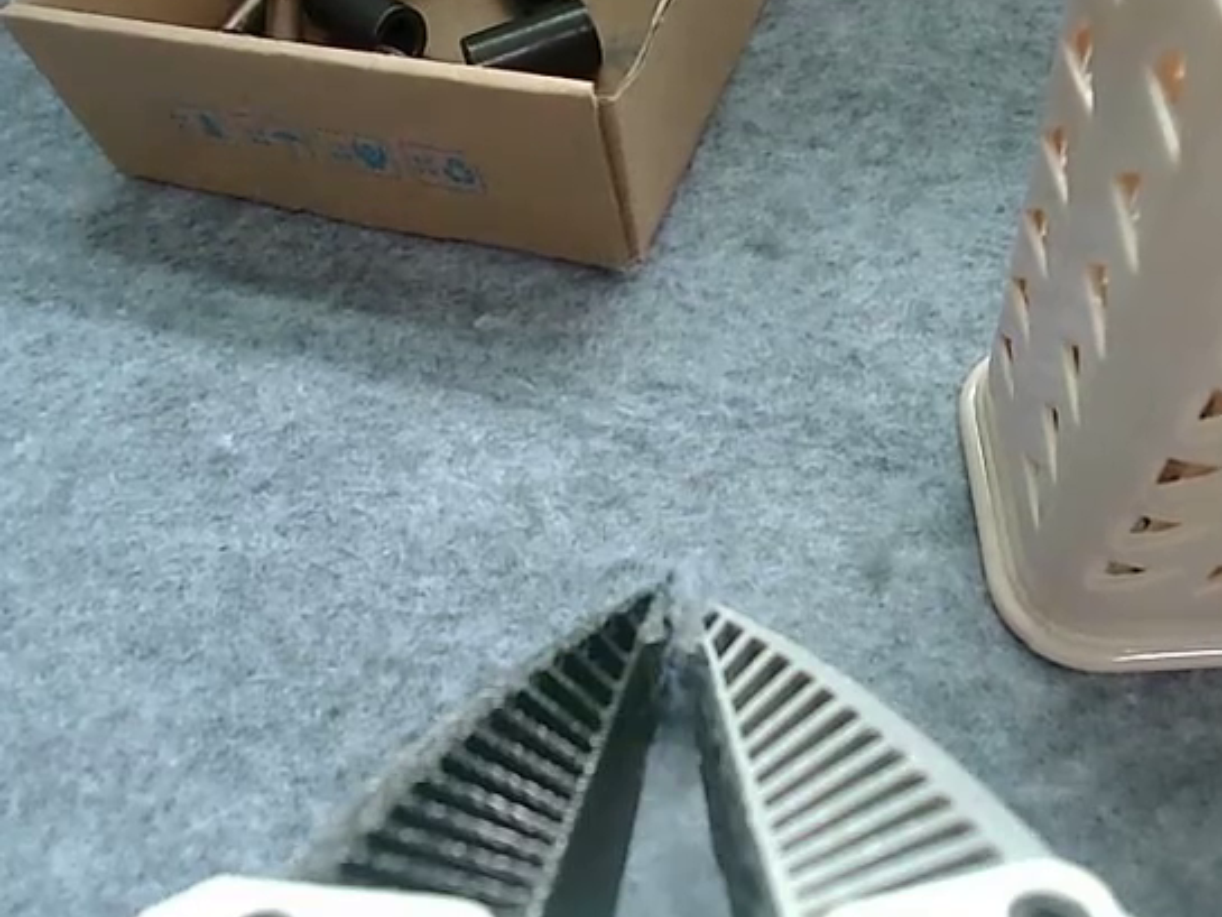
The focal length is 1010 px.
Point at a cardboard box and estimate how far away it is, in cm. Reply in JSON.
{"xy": [406, 135], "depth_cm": 22.1}
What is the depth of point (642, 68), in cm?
20.8
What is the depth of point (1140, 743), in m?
0.174
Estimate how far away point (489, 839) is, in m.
0.087
